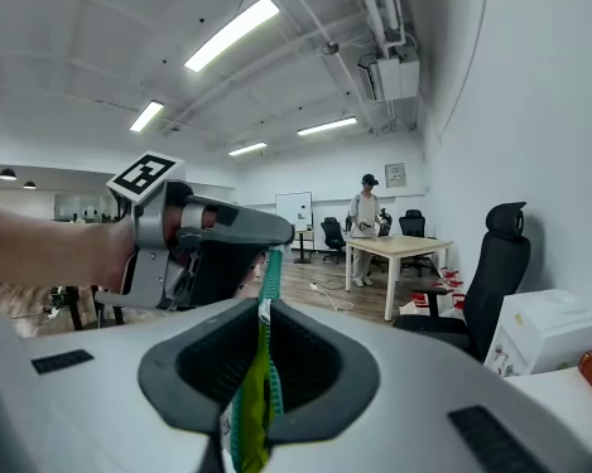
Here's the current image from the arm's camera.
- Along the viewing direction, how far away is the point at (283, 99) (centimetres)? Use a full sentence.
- The point at (283, 99) is at a depth of 324.2 centimetres.
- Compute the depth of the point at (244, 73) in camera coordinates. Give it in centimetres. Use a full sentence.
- The point at (244, 73) sits 237.2 centimetres from the camera.
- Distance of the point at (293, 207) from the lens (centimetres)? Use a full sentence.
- The distance between the lens and the point at (293, 207) is 554.4 centimetres.
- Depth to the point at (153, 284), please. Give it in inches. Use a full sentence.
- Measured from the camera, the point at (153, 284) is 5.0 inches away.
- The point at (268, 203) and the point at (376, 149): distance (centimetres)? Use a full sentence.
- Going straight from the point at (268, 203) to the point at (376, 149) covers 357.0 centimetres.
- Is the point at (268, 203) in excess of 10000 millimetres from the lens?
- no
